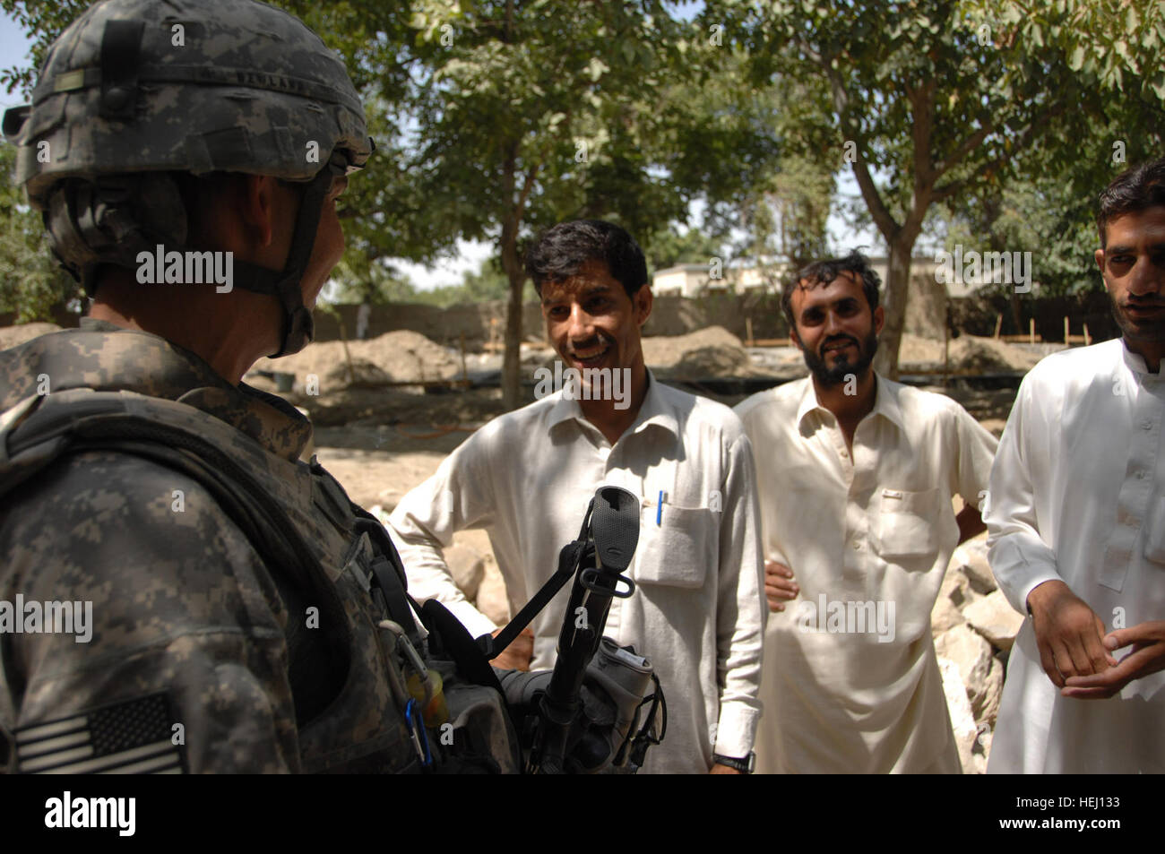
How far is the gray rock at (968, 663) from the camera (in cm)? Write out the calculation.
Opposite edges: (936, 638), (984, 692)
True size: about 35.7 cm
Apparent size = sqrt((984 - 936)^2 + (692 - 638)^2) = 72 px
Focal length: about 880 px
Depth = focal length * true size / apparent size = 880 * 35.7 / 72 = 436.3 cm
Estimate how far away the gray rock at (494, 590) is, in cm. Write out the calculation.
Opposite edges: (485, 561), (501, 625)
True size: about 39.8 cm
Apparent size = sqrt((501 - 485)^2 + (625 - 561)^2) = 66 px
Depth = focal length * true size / apparent size = 880 * 39.8 / 66 = 530.7 cm
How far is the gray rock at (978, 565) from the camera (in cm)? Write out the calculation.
Opposite edges: (966, 542), (990, 592)
True size: about 32.2 cm
Apparent size = sqrt((990 - 966)^2 + (592 - 542)^2) = 55 px
Depth = focal length * true size / apparent size = 880 * 32.2 / 55 = 515.2 cm
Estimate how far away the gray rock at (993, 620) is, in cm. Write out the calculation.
Opposite edges: (970, 602), (1010, 647)
True size: about 30.5 cm
Apparent size = sqrt((1010 - 970)^2 + (647 - 602)^2) = 60 px
Depth = focal length * true size / apparent size = 880 * 30.5 / 60 = 447.3 cm
